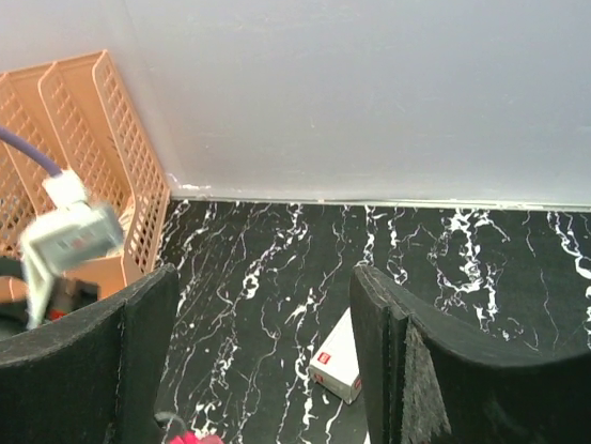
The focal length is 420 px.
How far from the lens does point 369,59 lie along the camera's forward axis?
0.565m

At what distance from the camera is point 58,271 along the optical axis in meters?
0.226

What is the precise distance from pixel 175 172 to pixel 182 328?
12.89 inches

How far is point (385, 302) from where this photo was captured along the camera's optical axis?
10.5cm

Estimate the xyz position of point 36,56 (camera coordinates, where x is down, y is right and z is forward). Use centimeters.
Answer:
(-27.4, -42.7, 68.0)

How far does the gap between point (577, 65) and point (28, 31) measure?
78.5 cm

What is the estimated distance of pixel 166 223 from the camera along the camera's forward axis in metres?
0.737

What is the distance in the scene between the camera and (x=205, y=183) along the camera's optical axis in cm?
77.9

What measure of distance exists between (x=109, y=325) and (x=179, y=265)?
23.13 inches

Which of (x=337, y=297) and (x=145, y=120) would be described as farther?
(x=145, y=120)

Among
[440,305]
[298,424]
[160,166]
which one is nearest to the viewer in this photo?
[298,424]

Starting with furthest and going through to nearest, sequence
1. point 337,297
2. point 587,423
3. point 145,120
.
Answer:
point 145,120
point 337,297
point 587,423

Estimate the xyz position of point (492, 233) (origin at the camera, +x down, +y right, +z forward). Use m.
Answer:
(0.017, 0.278, 0.597)

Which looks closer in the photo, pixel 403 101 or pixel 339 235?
pixel 403 101

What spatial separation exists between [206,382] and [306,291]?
0.570 ft

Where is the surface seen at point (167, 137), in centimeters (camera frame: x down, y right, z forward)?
(-14.8, -22.5, 73.1)

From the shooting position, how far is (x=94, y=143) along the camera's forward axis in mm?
707

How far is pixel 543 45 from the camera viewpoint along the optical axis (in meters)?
0.504

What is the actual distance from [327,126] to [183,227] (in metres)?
0.298

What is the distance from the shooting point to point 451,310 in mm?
519

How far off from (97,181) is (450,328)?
28.48 inches

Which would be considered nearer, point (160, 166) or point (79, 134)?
point (79, 134)

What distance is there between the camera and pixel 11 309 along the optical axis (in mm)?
244
